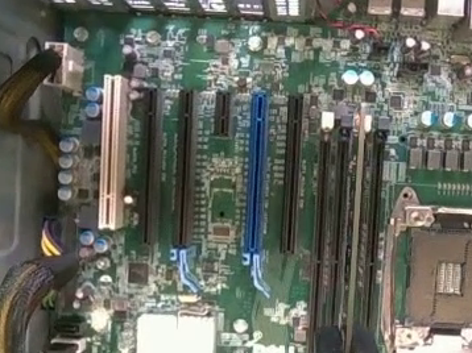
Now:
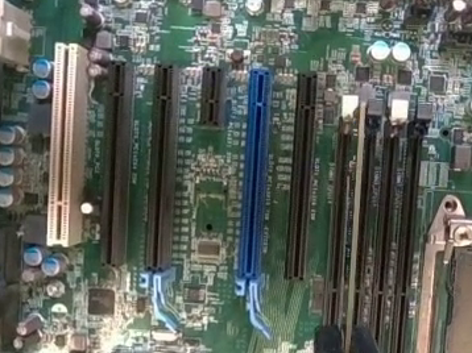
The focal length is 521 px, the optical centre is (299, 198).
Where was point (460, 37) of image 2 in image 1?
[412, 66]
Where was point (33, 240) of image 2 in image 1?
[86, 225]
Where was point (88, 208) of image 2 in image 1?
[130, 200]
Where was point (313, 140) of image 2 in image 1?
[300, 146]
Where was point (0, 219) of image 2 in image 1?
[60, 209]
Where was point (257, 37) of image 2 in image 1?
[257, 67]
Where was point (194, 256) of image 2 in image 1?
[210, 236]
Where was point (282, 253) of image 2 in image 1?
[278, 233]
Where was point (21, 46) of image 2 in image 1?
[77, 77]
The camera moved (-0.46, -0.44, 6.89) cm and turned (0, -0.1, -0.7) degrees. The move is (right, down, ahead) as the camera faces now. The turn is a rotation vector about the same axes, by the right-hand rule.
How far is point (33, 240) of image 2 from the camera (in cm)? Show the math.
Same point in image 1: (86, 225)
Lens distortion: small
With the camera's turn undone = (86, 225) rotated by (0, 0.1, 0.7) degrees = (87, 222)
Parallax in x = 87 - 33 = 54 px
Pixels from centre = 87 - 299 = -212 px
Depth = (focal length * move right - pixels from centre * move ahead) / parallax = (521 * (-0.46) - (-212) * 6.89) / 54 = (-239.66 - (-1460.68)) / 54 = 1221.02 / 54 = 22.6 cm
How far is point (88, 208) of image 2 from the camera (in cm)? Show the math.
Same point in image 1: (130, 200)
Lens distortion: small
With the camera's turn undone = (130, 200) rotated by (0, 0.1, 0.7) degrees = (131, 198)
Parallax in x = 131 - 88 = 43 px
Pixels from centre = 131 - 299 = -168 px
Depth = (focal length * move right - pixels from centre * move ahead) / parallax = (521 * (-0.46) - (-168) * 6.89) / 43 = (-239.66 - (-1157.52)) / 43 = 917.86 / 43 = 21.3 cm
